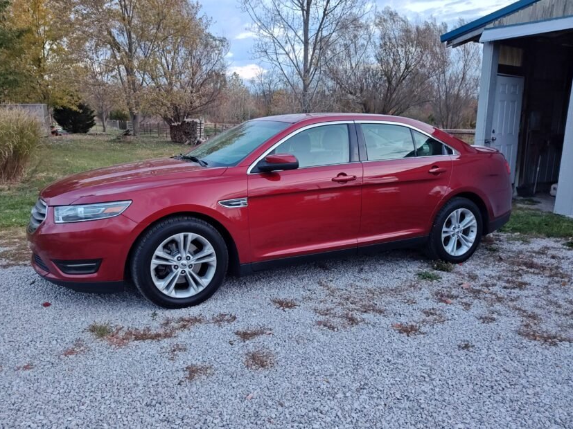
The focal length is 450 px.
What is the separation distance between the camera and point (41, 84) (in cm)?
2612

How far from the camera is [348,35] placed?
16.3m

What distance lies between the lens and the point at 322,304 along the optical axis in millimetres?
3840

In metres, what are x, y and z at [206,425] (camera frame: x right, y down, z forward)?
(-0.42, 1.11, 2.35)

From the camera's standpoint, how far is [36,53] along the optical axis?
2608 cm

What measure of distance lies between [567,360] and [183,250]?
283 centimetres

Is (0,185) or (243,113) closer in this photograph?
(0,185)

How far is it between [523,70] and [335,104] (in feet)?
37.8

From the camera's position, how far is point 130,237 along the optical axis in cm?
345

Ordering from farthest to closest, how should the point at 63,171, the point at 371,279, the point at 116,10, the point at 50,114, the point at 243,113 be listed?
the point at 243,113 → the point at 50,114 → the point at 116,10 → the point at 63,171 → the point at 371,279

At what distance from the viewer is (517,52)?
8304 millimetres

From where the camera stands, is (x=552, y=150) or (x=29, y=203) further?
(x=552, y=150)

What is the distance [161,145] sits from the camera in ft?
76.2

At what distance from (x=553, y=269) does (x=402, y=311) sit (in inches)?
83.0

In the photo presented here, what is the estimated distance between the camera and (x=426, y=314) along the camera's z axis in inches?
145

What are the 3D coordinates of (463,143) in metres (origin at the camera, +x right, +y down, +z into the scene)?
(1.94, -0.78, 5.00)

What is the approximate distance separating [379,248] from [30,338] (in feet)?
10.2

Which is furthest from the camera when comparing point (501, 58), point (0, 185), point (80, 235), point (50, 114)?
point (50, 114)

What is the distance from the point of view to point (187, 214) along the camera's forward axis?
3.66m

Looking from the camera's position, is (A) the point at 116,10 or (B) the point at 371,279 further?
(A) the point at 116,10

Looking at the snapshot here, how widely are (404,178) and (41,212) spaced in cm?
330

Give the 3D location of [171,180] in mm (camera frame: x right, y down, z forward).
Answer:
(-935, -273, 3646)

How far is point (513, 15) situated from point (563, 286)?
4.97m
